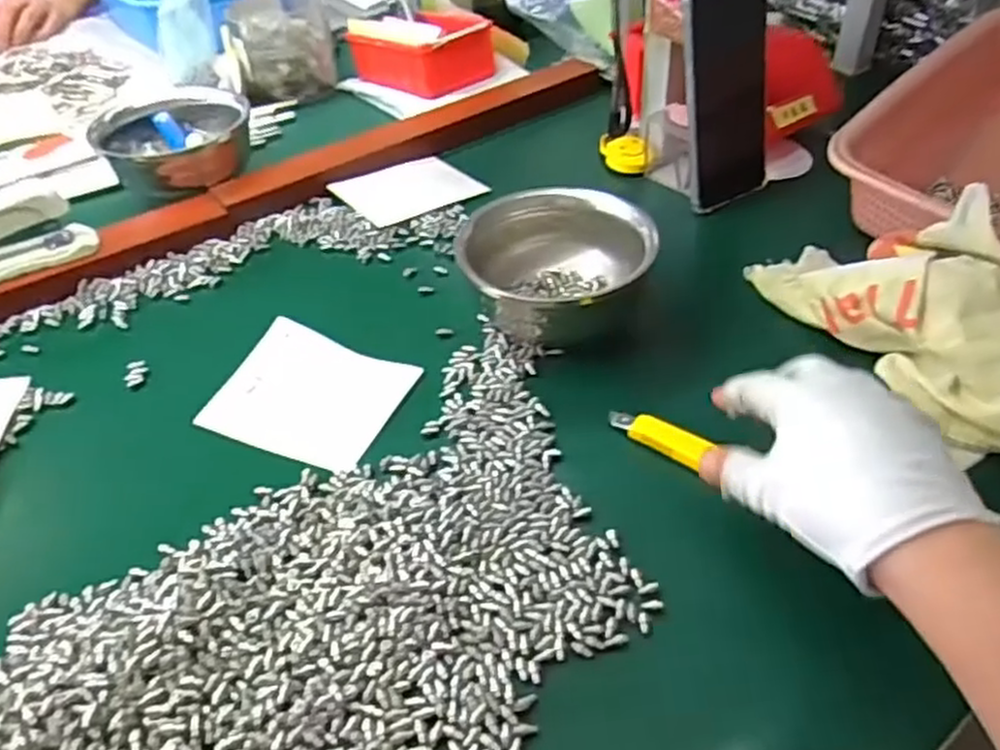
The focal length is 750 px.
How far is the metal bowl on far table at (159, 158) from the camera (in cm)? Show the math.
Edge pixels: (96, 152), (249, 106)
Physical span ≈ 13.8 cm
Span in pixels = sqrt((249 - 96)^2 + (152 - 106)^2) = 160 px
Distance = focal length * physical span / span in pixels = 750 * 13.8 / 160 = 64.7 cm
